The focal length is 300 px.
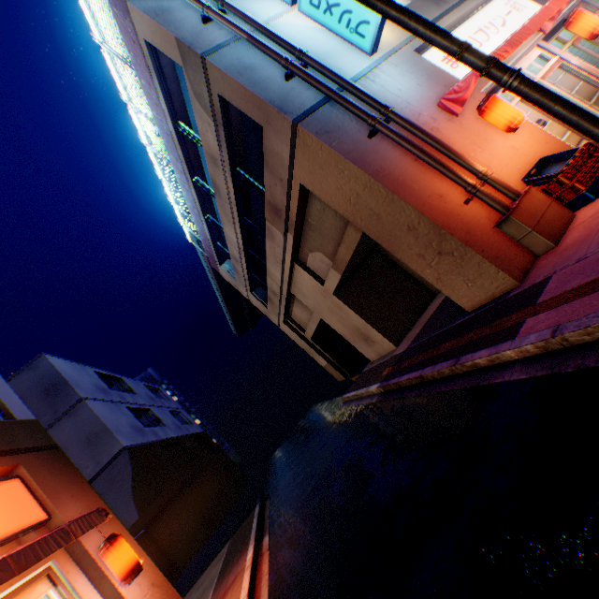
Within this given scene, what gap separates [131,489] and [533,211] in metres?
16.3

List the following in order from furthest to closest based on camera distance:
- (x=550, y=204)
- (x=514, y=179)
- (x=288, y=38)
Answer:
(x=288, y=38) → (x=514, y=179) → (x=550, y=204)

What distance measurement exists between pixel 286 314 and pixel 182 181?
371 inches

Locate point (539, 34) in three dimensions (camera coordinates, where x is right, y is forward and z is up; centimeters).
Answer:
(723, 902, 799)

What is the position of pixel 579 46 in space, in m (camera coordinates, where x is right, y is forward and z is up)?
(10.28, 10.98, 9.29)

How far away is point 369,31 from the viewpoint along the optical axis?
7.41 m

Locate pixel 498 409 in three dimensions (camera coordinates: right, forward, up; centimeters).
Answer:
(254, 382, -140)

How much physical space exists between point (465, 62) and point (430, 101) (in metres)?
3.80

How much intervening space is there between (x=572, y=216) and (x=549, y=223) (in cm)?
56

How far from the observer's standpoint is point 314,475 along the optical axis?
8.98m

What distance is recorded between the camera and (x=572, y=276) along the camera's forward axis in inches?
166

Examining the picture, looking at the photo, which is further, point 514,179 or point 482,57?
point 514,179

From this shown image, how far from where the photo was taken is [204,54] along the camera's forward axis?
23.9 feet

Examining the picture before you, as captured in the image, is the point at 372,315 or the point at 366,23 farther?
the point at 372,315

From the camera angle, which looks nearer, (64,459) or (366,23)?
(366,23)

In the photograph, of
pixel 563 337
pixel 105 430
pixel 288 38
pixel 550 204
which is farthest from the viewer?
pixel 105 430

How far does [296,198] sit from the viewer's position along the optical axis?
8766 mm

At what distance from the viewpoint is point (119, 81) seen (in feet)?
38.8

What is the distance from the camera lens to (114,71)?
11477 mm

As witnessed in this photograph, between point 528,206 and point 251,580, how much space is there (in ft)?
31.6

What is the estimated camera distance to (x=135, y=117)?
13250 mm

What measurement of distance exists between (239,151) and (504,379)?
9.71 meters

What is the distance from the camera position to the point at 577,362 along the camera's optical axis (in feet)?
10.6
